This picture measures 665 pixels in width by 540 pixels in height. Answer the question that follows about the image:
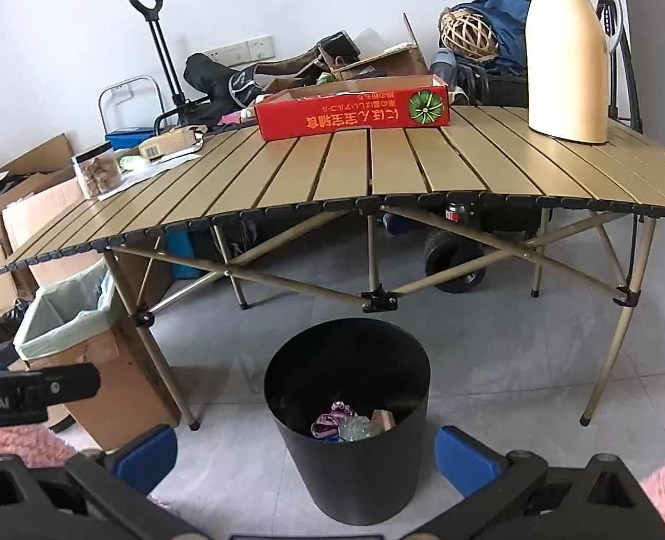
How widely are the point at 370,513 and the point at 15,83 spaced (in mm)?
2169

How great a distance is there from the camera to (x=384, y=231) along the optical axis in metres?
1.406

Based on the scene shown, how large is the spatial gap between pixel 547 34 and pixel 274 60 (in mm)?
1068

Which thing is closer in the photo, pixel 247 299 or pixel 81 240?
pixel 81 240

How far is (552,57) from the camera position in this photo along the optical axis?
0.482 metres

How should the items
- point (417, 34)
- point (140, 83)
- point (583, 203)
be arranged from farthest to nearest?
point (140, 83) > point (417, 34) > point (583, 203)

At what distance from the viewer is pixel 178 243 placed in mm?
1254

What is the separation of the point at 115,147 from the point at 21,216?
0.497 metres

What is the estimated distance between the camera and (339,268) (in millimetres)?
1236

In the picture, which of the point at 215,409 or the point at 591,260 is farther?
the point at 591,260

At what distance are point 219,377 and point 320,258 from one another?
0.557 metres

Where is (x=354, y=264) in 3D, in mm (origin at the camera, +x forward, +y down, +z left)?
(1247, -16, -70)

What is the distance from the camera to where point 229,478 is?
66.0 cm

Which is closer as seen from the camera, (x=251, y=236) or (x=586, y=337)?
(x=586, y=337)

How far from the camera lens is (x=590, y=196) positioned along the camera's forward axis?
346 mm

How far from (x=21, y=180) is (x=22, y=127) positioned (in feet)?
0.968

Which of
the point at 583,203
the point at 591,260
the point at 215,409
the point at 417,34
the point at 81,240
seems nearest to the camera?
the point at 583,203

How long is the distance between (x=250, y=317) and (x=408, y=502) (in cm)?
68.4

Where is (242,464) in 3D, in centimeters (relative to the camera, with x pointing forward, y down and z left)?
(68.6, 37.4, 17.4)

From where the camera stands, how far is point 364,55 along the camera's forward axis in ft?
3.830

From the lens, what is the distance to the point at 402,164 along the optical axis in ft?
1.523

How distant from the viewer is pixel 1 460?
5.9 centimetres

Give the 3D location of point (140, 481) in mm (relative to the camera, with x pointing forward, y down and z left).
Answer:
(89, 57, 53)
